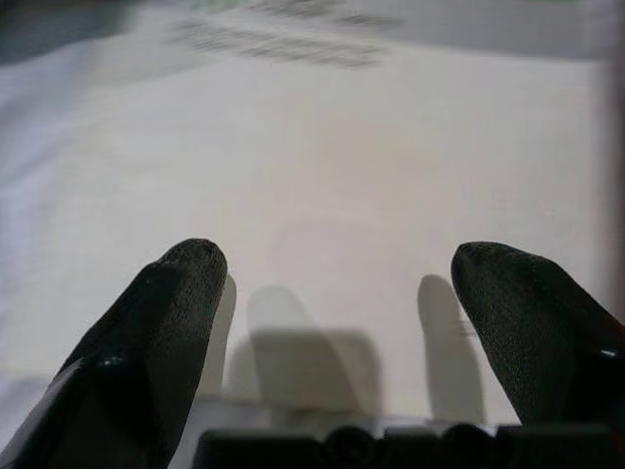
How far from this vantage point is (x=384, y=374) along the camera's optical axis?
0.415 feet

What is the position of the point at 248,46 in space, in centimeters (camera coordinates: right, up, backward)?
(-2.4, 7.2, -15.3)

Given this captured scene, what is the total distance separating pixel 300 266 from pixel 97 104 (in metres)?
0.09

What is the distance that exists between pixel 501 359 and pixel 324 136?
9.4 cm

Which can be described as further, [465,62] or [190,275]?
[465,62]

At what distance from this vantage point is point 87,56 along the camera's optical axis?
14.8 centimetres

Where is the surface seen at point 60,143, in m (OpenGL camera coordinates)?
(-0.087, 0.032, -0.140)

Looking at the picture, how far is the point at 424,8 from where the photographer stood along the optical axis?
0.16 m

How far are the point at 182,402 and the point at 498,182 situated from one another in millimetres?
123

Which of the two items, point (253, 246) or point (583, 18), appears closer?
point (253, 246)

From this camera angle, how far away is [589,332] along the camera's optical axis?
6.2cm

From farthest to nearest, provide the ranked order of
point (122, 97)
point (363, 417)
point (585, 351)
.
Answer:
point (122, 97) → point (363, 417) → point (585, 351)

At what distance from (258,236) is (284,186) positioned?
2.0cm

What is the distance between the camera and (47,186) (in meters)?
0.14

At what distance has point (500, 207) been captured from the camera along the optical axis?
0.462 ft

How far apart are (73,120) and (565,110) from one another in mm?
182

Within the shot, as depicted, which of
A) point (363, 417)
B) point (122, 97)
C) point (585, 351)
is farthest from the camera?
point (122, 97)

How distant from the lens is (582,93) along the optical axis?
15.6 cm

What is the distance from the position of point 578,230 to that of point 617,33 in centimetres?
9.0

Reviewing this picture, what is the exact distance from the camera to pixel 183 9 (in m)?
0.16

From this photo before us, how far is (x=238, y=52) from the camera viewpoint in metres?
0.15

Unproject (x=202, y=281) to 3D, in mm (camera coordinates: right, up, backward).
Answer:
(-24, -10, -89)

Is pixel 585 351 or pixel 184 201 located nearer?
pixel 585 351
